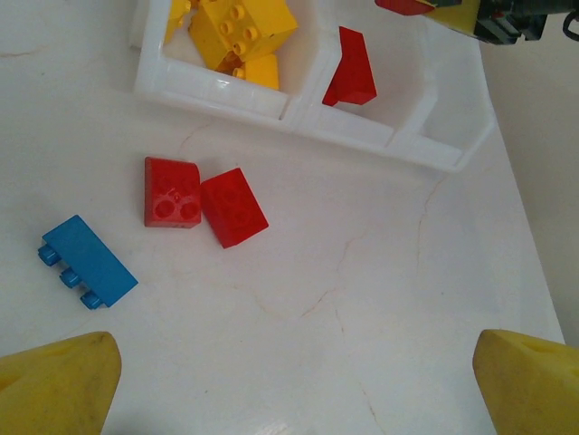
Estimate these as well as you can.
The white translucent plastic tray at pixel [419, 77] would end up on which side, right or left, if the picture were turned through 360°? right
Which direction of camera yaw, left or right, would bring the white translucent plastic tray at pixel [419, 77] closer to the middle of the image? right
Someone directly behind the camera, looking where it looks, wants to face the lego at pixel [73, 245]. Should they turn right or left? left
